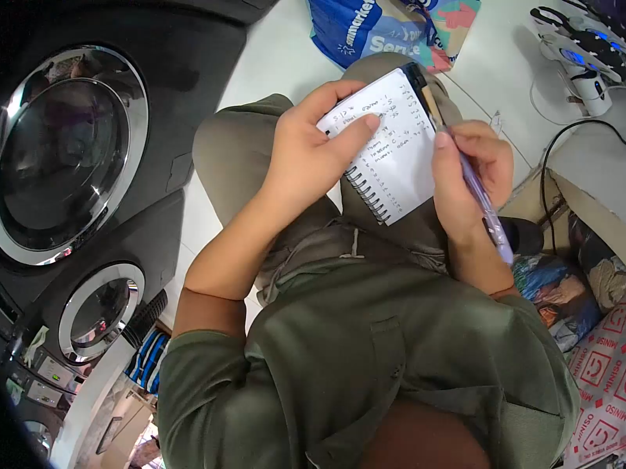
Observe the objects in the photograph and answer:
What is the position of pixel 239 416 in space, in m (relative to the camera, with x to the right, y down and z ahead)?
(-0.060, 0.133, 0.136)

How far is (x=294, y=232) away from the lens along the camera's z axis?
36.9 centimetres

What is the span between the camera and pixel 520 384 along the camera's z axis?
4.29 inches

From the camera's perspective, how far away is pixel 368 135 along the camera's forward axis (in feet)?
0.573

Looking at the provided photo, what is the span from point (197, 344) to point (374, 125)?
253 mm

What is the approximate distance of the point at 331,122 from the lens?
0.577ft

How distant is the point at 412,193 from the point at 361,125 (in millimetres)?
93

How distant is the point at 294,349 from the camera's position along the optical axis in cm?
18.2

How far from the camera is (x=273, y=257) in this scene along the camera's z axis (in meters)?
0.371

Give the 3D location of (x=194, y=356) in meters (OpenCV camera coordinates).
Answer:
(-0.114, 0.110, 0.184)

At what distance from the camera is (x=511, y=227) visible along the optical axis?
0.494 m

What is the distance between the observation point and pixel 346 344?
185mm

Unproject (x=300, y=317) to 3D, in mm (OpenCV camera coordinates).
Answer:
(-12, 74, 207)

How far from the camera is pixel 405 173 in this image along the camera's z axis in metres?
0.212

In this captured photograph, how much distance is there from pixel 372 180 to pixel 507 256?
0.450 ft
